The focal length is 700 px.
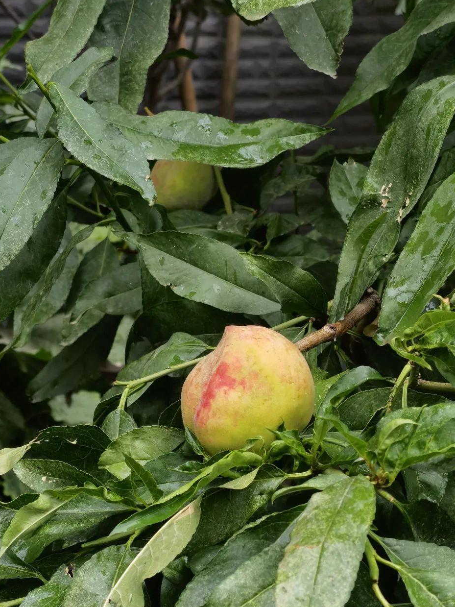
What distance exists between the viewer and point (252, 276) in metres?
0.56

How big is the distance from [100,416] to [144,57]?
0.34 metres

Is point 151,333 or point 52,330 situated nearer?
point 151,333

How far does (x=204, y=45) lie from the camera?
1976 mm

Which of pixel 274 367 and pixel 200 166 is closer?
pixel 274 367

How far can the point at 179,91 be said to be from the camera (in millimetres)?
1449

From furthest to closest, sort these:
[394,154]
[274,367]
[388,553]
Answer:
[394,154] > [274,367] > [388,553]

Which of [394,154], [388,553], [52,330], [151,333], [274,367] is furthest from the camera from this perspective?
[52,330]

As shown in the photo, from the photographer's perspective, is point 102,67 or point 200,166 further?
point 200,166

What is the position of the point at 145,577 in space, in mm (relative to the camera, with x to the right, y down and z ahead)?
(-43, 144, 368)

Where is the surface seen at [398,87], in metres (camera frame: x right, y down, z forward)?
(0.18, -0.22, 0.73)

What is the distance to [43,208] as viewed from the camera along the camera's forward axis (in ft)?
1.72

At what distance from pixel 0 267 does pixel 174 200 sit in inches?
14.2

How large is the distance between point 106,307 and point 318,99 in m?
1.53

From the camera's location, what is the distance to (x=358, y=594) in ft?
1.20

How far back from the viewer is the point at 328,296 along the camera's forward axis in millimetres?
657

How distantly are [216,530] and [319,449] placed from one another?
7cm

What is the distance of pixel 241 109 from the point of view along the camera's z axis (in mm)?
2050

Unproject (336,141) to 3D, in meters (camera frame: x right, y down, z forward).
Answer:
(0.32, -0.47, 2.08)

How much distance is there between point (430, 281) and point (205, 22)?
5.43 feet

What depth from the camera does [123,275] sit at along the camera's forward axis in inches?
29.7

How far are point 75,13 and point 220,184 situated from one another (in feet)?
0.86

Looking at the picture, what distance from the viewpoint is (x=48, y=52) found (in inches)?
23.7
